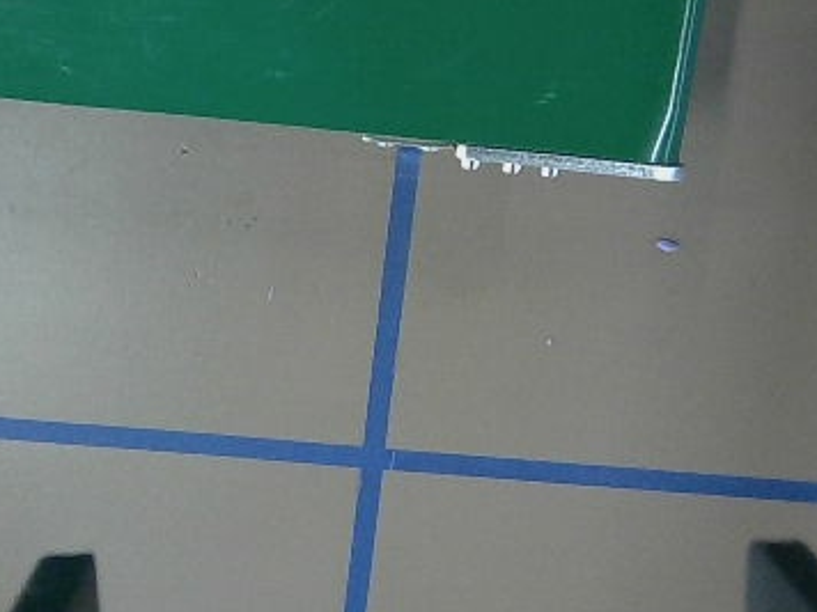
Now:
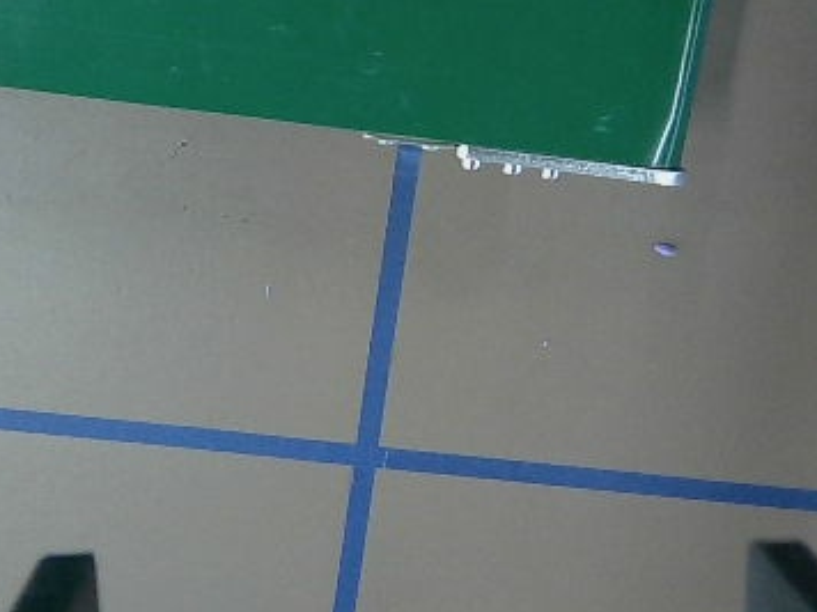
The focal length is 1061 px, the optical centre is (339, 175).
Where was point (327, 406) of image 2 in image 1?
[333, 409]
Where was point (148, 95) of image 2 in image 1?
[146, 103]
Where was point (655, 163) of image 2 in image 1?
[653, 160]
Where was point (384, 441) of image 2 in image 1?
[391, 442]
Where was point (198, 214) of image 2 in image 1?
[200, 220]
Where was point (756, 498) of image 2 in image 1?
[763, 492]
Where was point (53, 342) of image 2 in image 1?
[59, 351]
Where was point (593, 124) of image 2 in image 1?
[590, 122]
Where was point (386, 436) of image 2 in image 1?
[393, 438]
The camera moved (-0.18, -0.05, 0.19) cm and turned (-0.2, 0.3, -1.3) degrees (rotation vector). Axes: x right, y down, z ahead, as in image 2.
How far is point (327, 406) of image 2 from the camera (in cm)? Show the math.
Match in image 1: (333, 409)
Lens distortion: small
With the camera's turn undone = (333, 409) rotated by (0.2, -0.3, 1.3) degrees = (322, 405)
Shift in x = 322 − 327 = -5 px, too small to triangulate
Estimated depth ≈ 46.2 cm
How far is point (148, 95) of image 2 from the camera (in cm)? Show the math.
Match in image 1: (146, 103)
Lens distortion: small
With the camera's turn undone = (146, 103) rotated by (0.2, -0.3, 1.3) degrees = (142, 95)
Shift in x = 142 − 148 = -6 px, too small to triangulate
Estimated depth ≈ 36.3 cm
